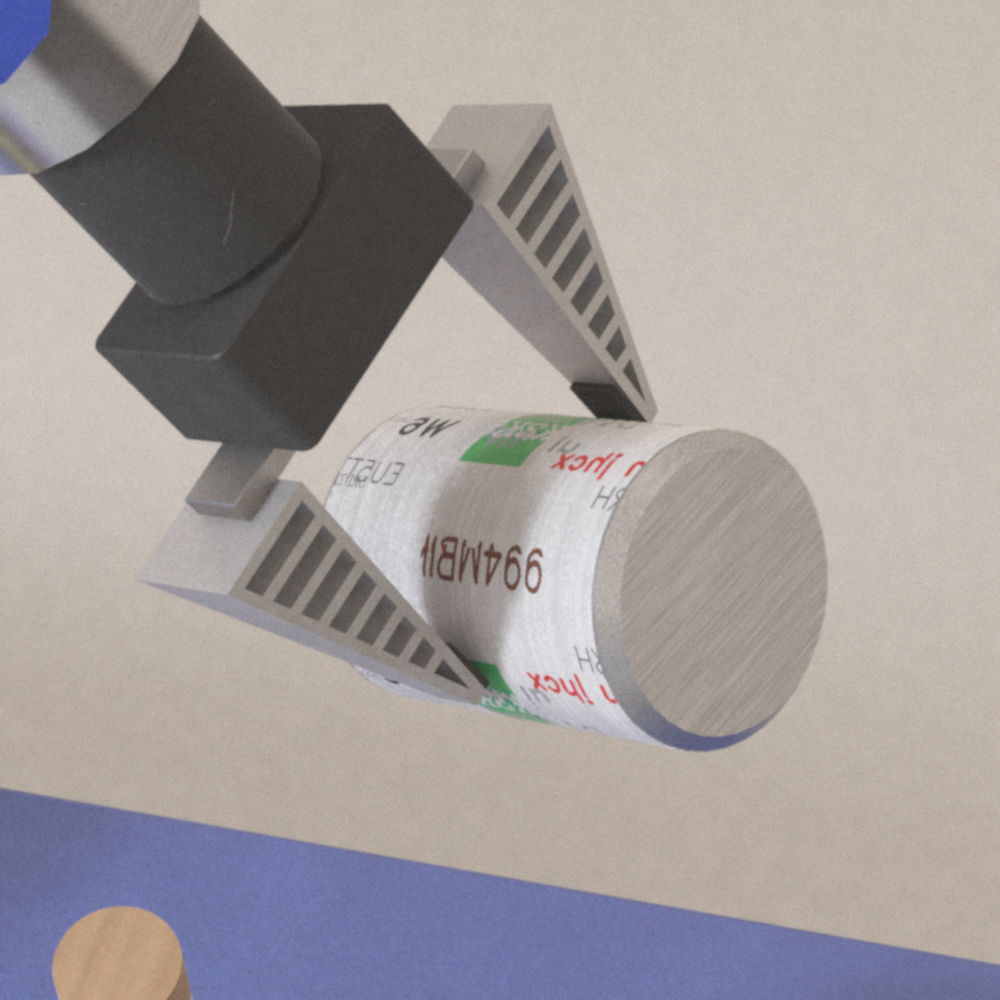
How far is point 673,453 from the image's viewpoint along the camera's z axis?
2.432 feet

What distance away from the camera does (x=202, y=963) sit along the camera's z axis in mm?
1019

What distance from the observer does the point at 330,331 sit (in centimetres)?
71.0

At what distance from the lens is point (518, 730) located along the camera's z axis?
2.10 meters

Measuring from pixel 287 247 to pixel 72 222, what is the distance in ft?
5.49

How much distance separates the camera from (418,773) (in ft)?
6.84

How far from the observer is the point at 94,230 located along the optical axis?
2.298ft

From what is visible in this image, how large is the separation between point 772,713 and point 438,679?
0.08 metres

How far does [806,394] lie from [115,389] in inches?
18.58

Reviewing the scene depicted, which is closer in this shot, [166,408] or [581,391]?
[166,408]

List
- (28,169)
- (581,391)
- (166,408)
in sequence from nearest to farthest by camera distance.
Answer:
(28,169), (166,408), (581,391)

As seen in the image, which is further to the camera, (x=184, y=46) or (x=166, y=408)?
(x=166, y=408)

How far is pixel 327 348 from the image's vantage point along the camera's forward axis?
2.330 feet

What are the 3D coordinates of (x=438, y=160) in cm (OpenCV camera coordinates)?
(-1.4, -7.8, 75.7)

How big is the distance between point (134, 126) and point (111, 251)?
0.124 ft

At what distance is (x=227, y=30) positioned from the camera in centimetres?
244.9

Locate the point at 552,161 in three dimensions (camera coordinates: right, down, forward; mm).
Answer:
(12, -78, 759)

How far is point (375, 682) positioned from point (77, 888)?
250 mm

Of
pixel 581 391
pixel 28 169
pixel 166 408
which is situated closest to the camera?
pixel 28 169

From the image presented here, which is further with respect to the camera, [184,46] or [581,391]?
[581,391]

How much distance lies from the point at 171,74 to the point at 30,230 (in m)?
1.69

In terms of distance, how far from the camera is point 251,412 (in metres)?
0.71

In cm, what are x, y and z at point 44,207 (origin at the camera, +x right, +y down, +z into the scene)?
(-32.5, -20.9, 235.9)
